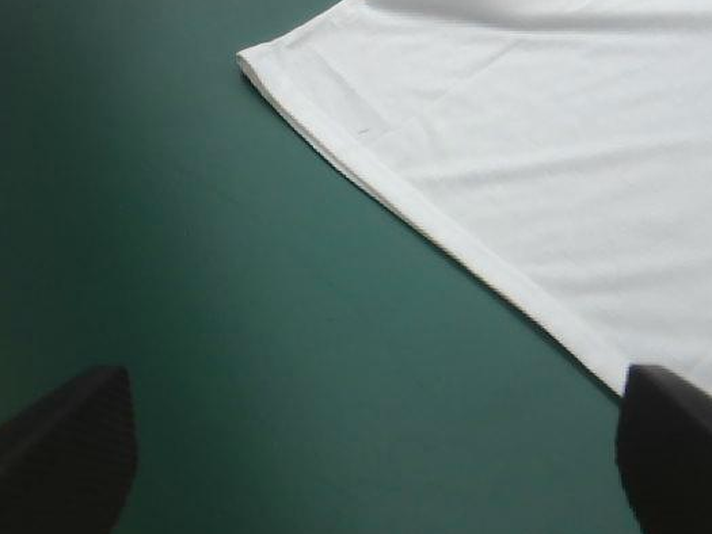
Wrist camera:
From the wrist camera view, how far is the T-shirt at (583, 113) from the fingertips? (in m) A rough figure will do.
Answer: 0.40
